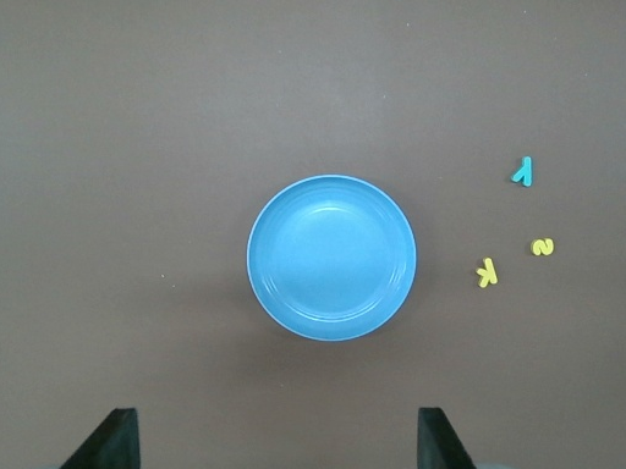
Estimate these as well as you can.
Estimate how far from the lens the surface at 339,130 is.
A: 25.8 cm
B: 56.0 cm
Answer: B
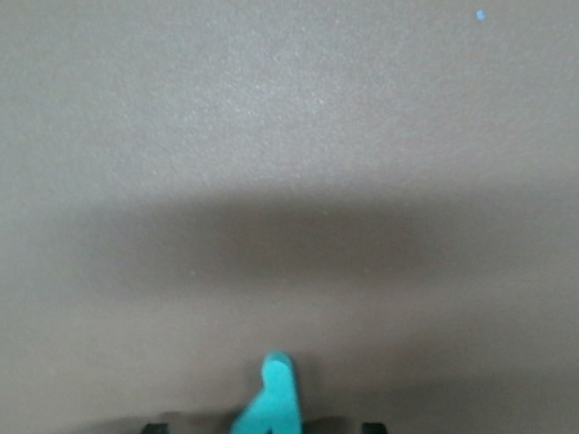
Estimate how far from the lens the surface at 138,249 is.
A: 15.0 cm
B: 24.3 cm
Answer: A
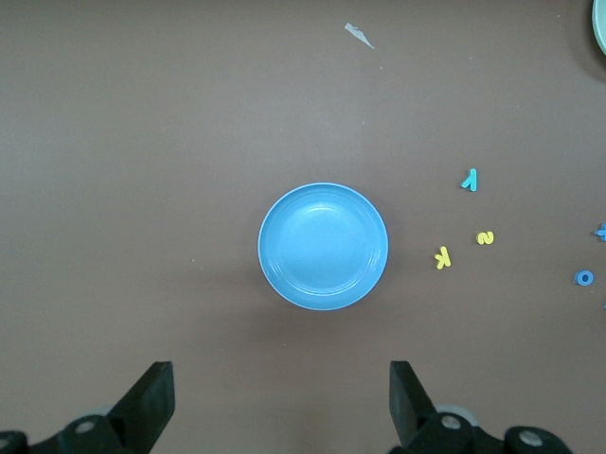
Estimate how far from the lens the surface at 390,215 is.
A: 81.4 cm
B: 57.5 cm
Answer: B
